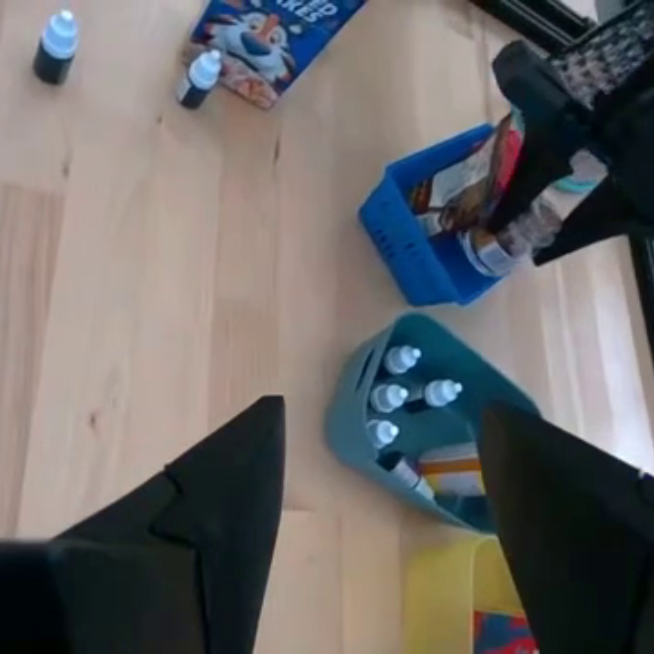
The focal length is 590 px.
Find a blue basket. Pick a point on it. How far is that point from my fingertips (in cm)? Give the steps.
Where the fingertips would meet: pixel (390, 425), depth ≈ 10.9 cm
Blue basket: pixel (451, 362), depth ≈ 41.8 cm
Forward = object depth - fingertip depth = 41.8 - 10.9 = 30.9 cm
Right of the fingertips ≈ 7.3 cm
Down from the fingertips ≈ 0.8 cm
Total distance = √(forward² + right² + down²) = √(30.9² + 7.3² + 0.8²) = 31.8 cm
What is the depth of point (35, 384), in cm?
30.3
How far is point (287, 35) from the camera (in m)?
0.38
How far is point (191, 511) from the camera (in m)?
0.07
